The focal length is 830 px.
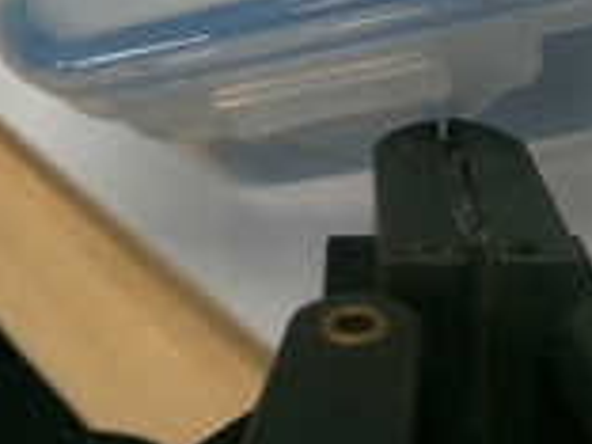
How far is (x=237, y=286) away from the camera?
152 mm

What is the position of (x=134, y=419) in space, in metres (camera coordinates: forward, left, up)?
(0.157, 0.029, -0.035)

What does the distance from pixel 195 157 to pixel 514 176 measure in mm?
85

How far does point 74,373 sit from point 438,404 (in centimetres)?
10.4

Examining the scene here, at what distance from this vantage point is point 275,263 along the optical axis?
0.485 ft

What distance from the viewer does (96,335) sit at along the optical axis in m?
0.17

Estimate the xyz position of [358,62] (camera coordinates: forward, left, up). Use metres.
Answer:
(0.093, -0.007, 0.018)

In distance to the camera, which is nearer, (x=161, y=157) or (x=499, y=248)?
(x=499, y=248)

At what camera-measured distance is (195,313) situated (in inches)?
6.15

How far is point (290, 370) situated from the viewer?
6.7cm

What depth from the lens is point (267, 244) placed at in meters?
0.15

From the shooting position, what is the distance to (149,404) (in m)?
0.15

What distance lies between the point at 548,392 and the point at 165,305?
9.8 cm

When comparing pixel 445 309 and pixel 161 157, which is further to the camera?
pixel 161 157

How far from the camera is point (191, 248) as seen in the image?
15.7 cm

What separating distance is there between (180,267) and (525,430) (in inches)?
3.69

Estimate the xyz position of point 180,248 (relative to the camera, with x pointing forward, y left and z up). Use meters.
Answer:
(0.161, 0.021, -0.005)

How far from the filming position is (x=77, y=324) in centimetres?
17.0
